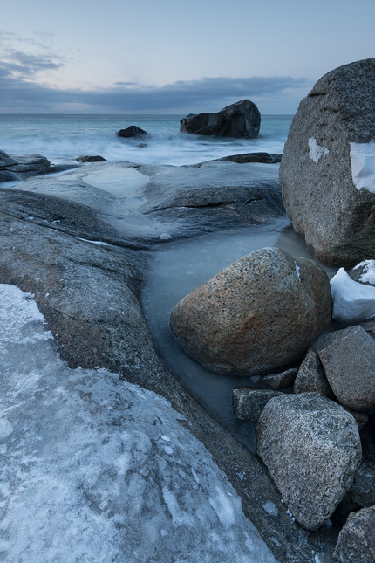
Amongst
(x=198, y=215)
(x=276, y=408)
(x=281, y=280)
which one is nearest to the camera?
(x=276, y=408)

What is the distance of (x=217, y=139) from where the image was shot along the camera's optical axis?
73.8ft

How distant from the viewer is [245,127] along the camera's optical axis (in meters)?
22.9

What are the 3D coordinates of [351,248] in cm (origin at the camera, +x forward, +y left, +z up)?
(379, -152, 31)

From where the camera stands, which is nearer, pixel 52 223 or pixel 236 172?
pixel 52 223

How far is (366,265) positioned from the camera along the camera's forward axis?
3.35m

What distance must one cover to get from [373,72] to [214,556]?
145 inches

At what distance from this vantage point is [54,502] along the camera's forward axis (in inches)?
52.3

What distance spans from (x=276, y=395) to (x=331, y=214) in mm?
2116

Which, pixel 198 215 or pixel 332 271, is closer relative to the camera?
pixel 332 271

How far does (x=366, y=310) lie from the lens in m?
2.95

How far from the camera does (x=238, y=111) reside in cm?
2230

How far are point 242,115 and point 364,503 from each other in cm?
2317

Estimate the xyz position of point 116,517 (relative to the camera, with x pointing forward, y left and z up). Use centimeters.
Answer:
(133, 23, -77)

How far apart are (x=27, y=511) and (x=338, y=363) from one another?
168cm

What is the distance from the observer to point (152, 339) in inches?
108

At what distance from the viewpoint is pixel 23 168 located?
9.93 m

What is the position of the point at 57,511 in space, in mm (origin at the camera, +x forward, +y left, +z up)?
(1306, 417, -739)

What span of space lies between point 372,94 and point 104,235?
3.01m

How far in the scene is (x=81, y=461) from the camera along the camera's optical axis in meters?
1.48

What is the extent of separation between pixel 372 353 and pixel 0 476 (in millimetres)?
1863

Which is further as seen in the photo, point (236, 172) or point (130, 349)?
point (236, 172)

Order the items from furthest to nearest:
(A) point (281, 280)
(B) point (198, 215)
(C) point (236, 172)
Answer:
(C) point (236, 172)
(B) point (198, 215)
(A) point (281, 280)
